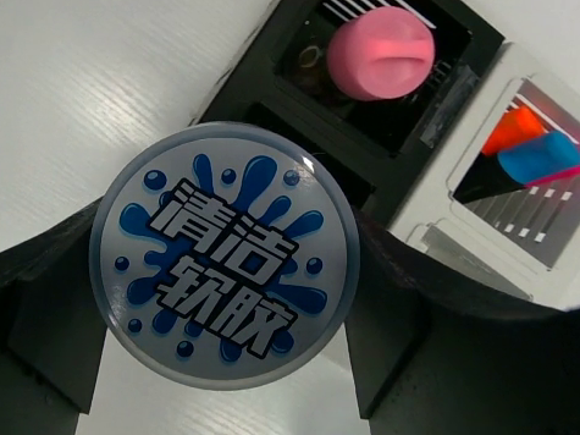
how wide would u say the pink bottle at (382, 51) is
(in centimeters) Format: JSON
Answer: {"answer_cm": 4.8}
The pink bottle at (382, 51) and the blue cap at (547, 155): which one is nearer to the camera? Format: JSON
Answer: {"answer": "pink bottle"}
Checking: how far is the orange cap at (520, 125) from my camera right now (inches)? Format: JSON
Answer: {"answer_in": 10.5}
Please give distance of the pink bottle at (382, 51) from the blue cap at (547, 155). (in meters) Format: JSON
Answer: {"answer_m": 0.124}
